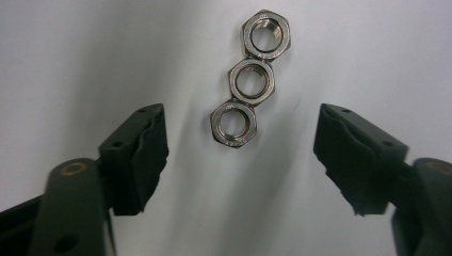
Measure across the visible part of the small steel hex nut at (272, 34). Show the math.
Real size ~ 2.1 cm
Edges: (243, 38), (289, 32)
Size in the image = sqrt((289 - 243)**2 + (38 - 32)**2) = 46 px
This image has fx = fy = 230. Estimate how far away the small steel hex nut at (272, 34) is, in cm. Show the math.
Depth = focal length * real size / size in the image = 230 * 2.1 / 46 = 10.5 cm
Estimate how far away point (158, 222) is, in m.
0.128
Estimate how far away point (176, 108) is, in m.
0.121
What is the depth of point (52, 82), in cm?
11.7
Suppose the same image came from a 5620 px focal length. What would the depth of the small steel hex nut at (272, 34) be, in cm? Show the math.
Depth = focal length * real size / size in the image = 5620 * 2.1 / 46 = 256.6 cm
